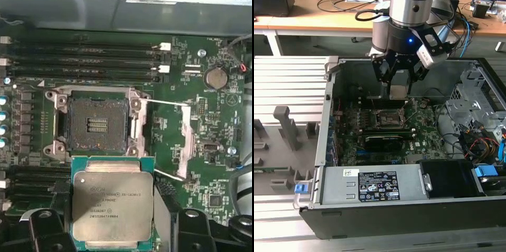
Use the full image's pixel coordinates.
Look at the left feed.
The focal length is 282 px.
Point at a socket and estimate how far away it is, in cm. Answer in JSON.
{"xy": [97, 123], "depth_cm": 27.5}
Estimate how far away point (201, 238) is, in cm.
9.0
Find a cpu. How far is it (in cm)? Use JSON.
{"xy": [112, 207], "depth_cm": 14.5}
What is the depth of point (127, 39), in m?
0.27
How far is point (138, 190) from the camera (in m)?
0.14
